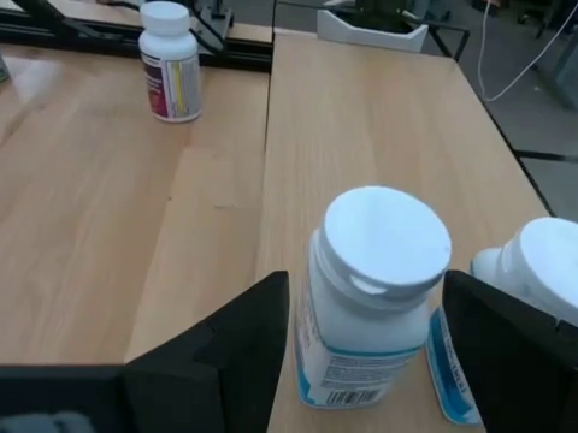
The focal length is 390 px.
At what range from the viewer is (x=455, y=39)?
3.24m

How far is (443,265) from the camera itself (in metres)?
0.10

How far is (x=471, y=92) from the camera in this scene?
0.36 meters

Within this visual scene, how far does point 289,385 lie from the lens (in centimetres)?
16.1

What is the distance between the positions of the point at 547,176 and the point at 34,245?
229.3 centimetres

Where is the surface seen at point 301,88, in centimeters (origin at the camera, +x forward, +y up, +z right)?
(33.2, 10.9, 1.1)

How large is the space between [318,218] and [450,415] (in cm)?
12.2

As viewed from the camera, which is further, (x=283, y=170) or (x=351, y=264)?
(x=283, y=170)

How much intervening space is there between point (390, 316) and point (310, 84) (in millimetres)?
273

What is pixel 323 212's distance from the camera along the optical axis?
233 mm

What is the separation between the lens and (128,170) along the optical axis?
455 mm

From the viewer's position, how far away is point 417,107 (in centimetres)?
33.0

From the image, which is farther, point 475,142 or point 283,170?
point 475,142

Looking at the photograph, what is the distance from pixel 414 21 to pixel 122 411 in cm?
57.1

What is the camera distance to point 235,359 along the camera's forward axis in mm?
65

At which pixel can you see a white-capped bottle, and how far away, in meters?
[376, 300], 0.099 meters

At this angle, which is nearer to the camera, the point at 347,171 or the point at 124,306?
the point at 347,171

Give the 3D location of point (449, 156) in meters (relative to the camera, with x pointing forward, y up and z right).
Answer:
(0.286, 0.045, 0.123)
